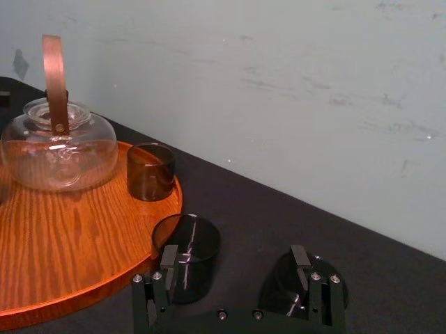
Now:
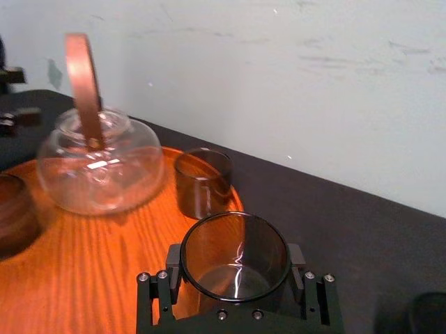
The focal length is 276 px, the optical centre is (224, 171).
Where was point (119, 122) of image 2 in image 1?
[81, 114]
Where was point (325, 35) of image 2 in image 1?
[260, 64]
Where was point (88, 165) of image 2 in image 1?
[51, 147]
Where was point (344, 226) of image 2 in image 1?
[262, 215]
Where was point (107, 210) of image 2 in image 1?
[63, 188]
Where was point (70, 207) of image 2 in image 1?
[29, 183]
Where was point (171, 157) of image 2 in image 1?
[125, 150]
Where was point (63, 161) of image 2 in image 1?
[26, 142]
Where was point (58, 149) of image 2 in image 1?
[23, 131]
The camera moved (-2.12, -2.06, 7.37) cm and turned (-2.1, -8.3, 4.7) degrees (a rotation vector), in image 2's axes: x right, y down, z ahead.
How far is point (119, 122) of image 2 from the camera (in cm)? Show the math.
Same point in image 1: (81, 114)
Lens distortion: small
With the camera's turn undone = (81, 114) rotated by (2.1, 8.3, -4.7) degrees = (123, 117)
Parallax in y = 117 − 122 = -5 px, too small to triangulate
Depth by eye ≈ 32.0 cm
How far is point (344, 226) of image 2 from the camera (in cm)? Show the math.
Same point in image 1: (262, 215)
Lens distortion: small
With the camera's turn undone = (262, 215) rotated by (2.1, 8.3, -4.7) degrees = (307, 201)
Parallax in x = 307 − 344 = -37 px
Pixels from centre = 307 − 224 = 83 px
Depth = (focal length × move right − pixels from centre × move ahead) / parallax = (276 × (-2.12) − 83 × 7.37) / (-37) = (-585.12 − 611.71) / (-37) = -1196.83 / (-37) = 32.3 cm
